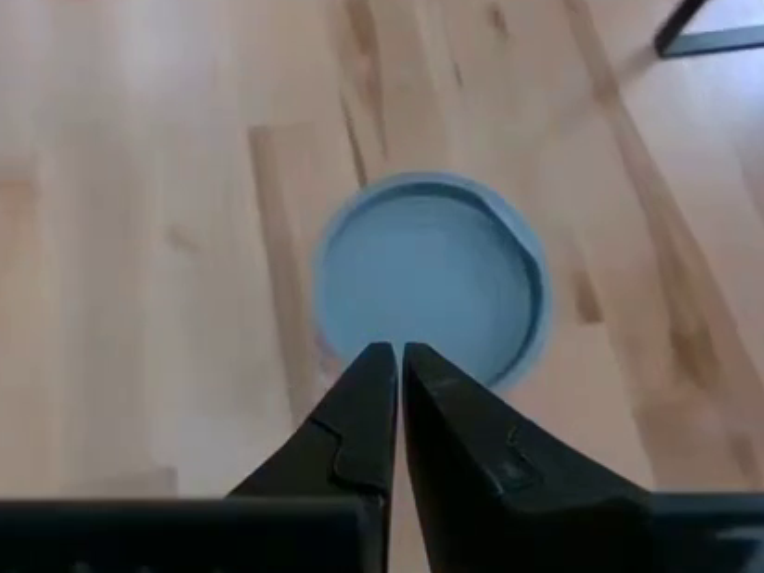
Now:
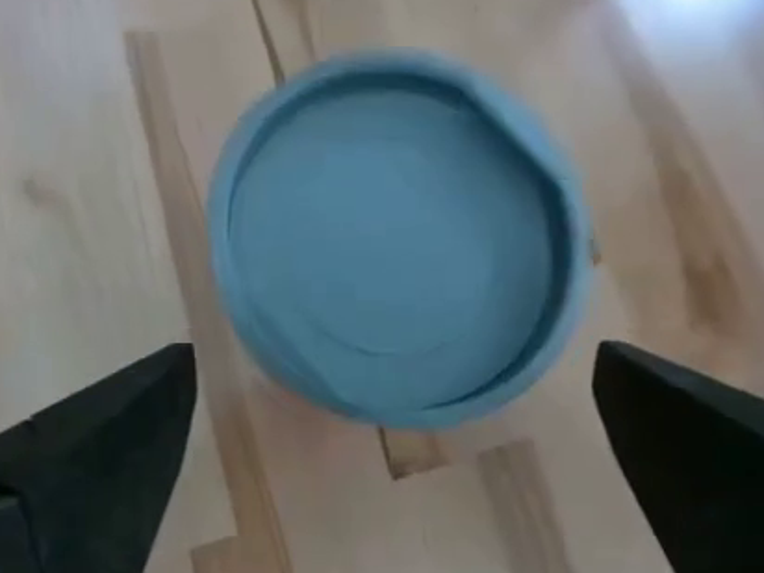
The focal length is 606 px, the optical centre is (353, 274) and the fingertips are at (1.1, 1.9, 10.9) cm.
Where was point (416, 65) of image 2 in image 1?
[450, 180]
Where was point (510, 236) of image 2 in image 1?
[504, 297]
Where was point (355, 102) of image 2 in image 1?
[407, 204]
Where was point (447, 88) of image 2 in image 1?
[470, 195]
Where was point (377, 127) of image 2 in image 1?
[421, 220]
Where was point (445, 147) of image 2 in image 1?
[466, 237]
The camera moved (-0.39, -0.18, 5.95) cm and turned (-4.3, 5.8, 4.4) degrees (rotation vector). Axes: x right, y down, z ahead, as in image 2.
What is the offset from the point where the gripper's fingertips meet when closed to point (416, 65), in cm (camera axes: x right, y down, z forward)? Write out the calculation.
Same point in image 1: (450, 180)
Lens distortion: small
Corrected for the turn = (450, 180) rotated by (4.3, -5.8, -4.4) degrees = (380, 129)
Disparity in y = 129 - 65 = 64 px
Pixels from centre = 129 - 274 = -145 px
Depth = (focal length * move down - pixels from centre * move ahead) / disparity = (606 * (-0.18) - (-145) * 5.95) / 64 = (-109.08 - (-862.75)) / 64 = 753.67 / 64 = 11.8 cm
Right of the camera = (x - centre x) * depth / focal length = (416 - 353) * 11.8 / 606 = 1.2 cm
Down from the camera = (y - centre y) * depth / focal length = (65 - 274) * 11.8 / 606 = -4.1 cm
From the fingertips = (right, down, depth) - fingertips = (1.2, -4.1, 11.8) - (1.1, 1.9, 10.9) = (0.1, -6.0, 0.9) cm
If I closed now, would that point be between the fingertips? no
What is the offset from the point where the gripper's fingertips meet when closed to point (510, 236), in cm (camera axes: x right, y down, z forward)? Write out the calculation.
Same point in image 1: (504, 297)
Lens distortion: small
Corrected for the turn = (504, 297) rotated by (4.3, -5.8, -4.4) degrees = (440, 242)
Disparity in x = 440 - 510 = -70 px
Pixels from centre = 440 - 353 = 87 px
Depth = (focal length * move right - pixels from centre * move ahead) / disparity = (606 * (-0.39) - 87 * 5.95) / (-70) = (-236.34 - 517.65) / (-70) = -753.99 / (-70) = 10.8 cm
Right of the camera = (x - centre x) * depth / focal length = (510 - 353) * 10.8 / 606 = 2.8 cm
Down from the camera = (y - centre y) * depth / focal length = (236 - 274) * 10.8 / 606 = -0.7 cm
From the fingertips = (right, down, depth) - fingertips = (2.8, -0.7, 10.8) - (1.1, 1.9, 10.9) = (1.7, -2.6, -0.1) cm
If I closed now, would that point be between the fingertips? no
